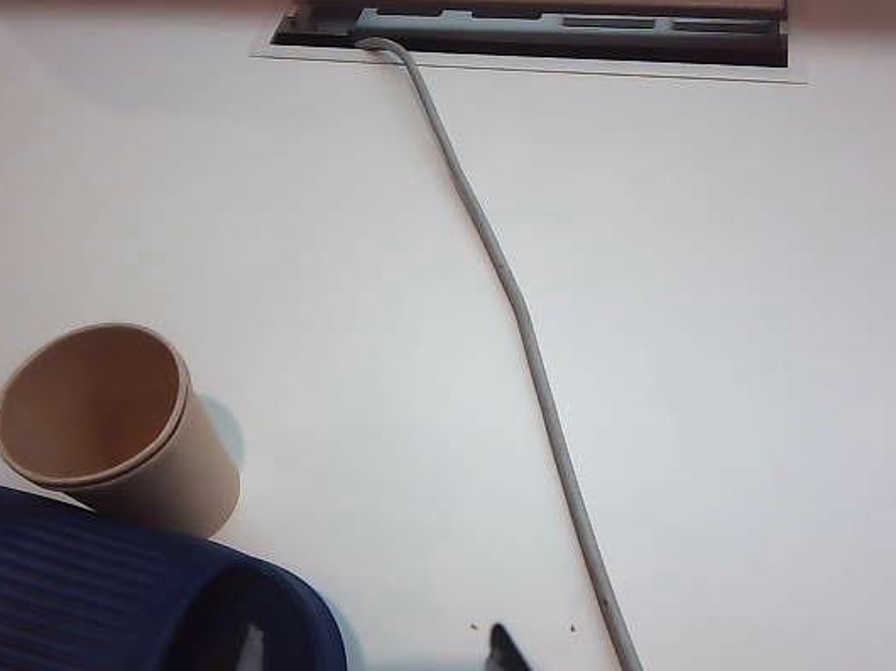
- I'd like to know the width of the tan paper cup. Round it.
- 0.07 m.
- Length of the tan paper cup (longest side)? Round it.
- 0.10 m.
